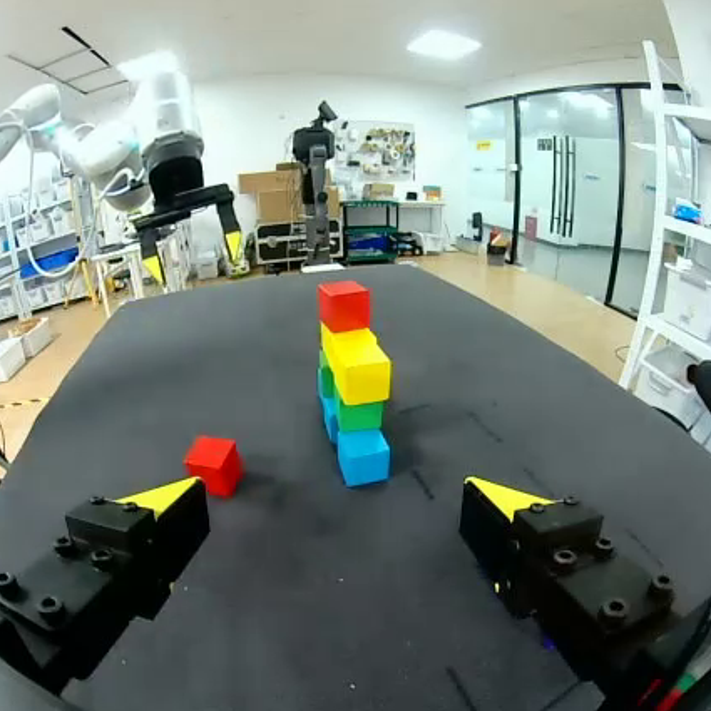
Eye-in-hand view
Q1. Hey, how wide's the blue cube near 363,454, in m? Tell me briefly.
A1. The blue cube near 363,454 is roughly 0.034 m across.

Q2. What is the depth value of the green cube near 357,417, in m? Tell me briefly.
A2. The green cube near 357,417 appears at a camera distance of 0.244 m.

